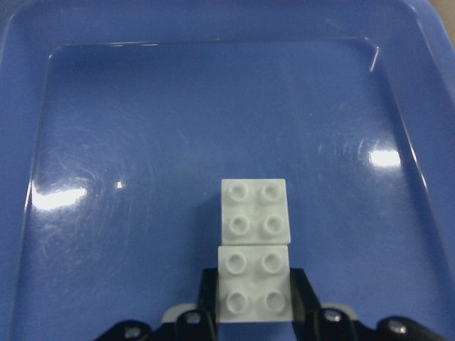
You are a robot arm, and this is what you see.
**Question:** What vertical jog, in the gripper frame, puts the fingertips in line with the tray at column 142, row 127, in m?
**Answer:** Around 0.079 meters up, I think.

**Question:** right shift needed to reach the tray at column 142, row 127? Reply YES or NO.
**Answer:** NO

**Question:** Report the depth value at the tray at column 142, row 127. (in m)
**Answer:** Estimated at 0.194 meters.

